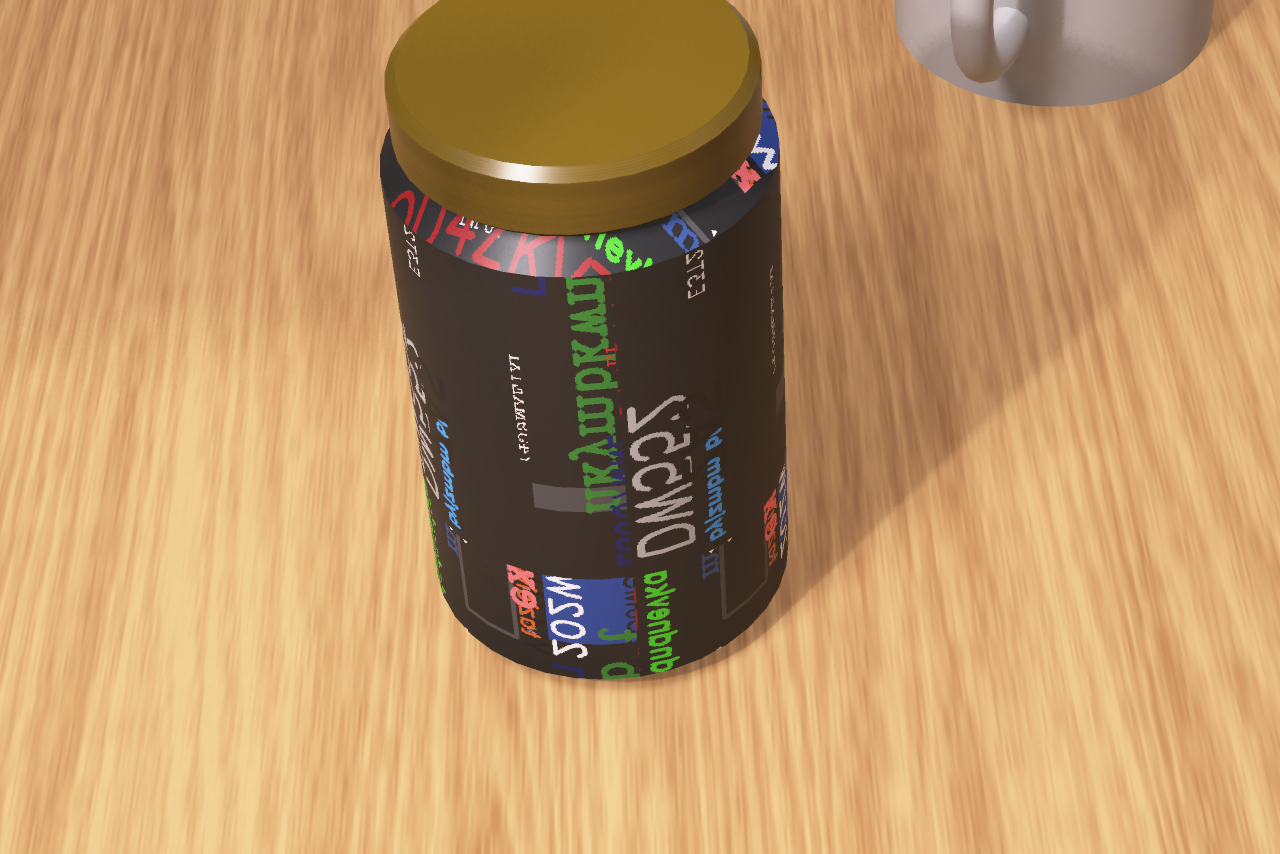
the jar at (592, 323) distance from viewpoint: 487 mm.
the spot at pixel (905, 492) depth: 592 mm.
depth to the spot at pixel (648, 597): 535 mm.
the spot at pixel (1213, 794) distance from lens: 528 mm.
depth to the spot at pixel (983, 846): 522 mm.
